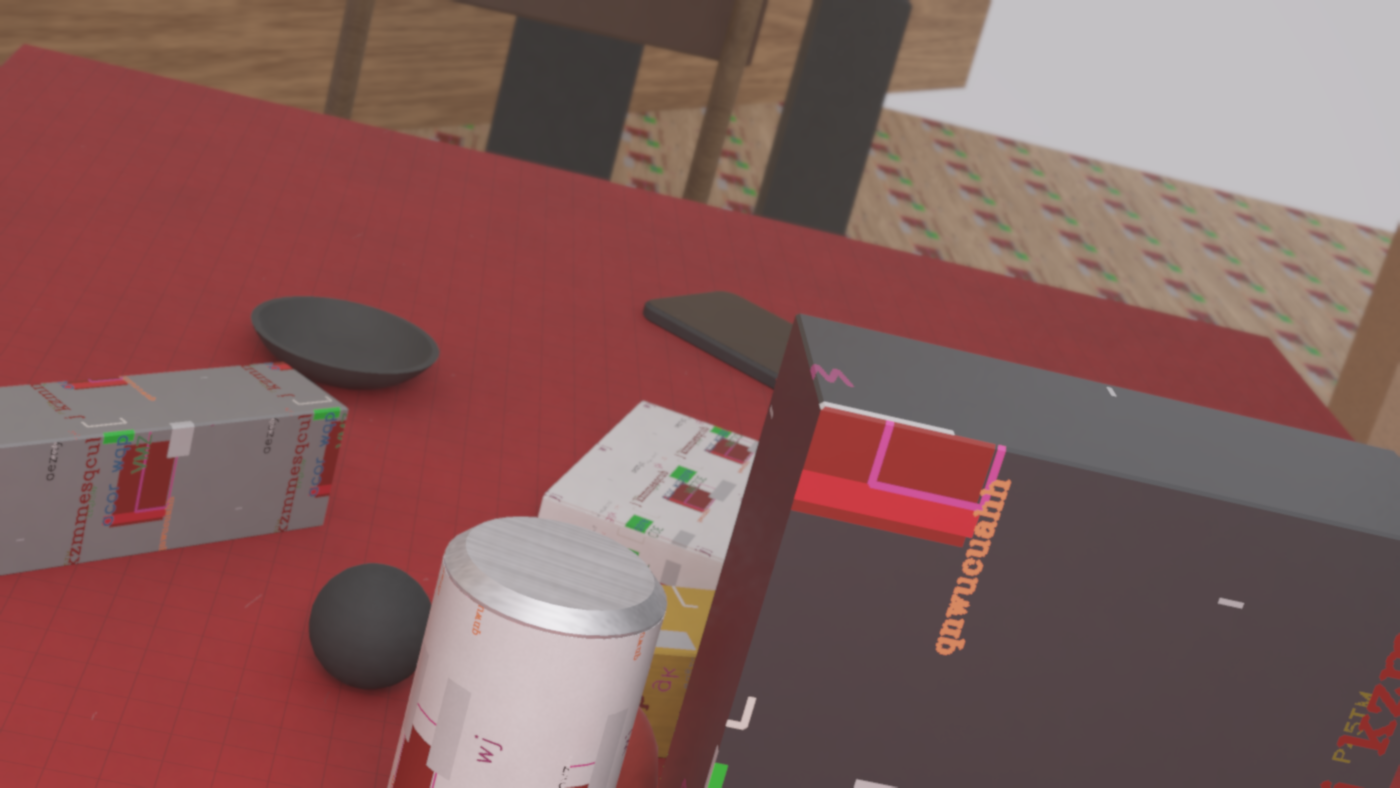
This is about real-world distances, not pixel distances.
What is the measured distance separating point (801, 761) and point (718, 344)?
582 millimetres

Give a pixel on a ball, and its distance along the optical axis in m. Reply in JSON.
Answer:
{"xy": [369, 625], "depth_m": 0.693}

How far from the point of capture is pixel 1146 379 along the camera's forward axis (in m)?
1.238

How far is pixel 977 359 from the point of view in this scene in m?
0.540

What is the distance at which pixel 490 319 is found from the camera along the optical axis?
105.8cm

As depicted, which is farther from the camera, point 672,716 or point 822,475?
point 672,716

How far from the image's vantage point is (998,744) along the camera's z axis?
514 mm

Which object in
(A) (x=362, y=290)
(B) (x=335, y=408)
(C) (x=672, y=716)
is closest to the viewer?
(C) (x=672, y=716)

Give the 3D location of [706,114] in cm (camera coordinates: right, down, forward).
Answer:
(0.7, -28.8, 232.8)

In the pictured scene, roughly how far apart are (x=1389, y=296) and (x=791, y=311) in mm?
2688

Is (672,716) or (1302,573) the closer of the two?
(1302,573)

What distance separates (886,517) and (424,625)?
25.0 centimetres

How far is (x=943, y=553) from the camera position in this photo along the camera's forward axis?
496 mm

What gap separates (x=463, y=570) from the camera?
511 millimetres

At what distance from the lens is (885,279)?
1287 mm

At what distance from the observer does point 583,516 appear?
33.20 inches

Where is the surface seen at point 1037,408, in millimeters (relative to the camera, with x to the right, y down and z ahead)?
(77, 3, 517)

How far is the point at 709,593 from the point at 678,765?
0.195 meters
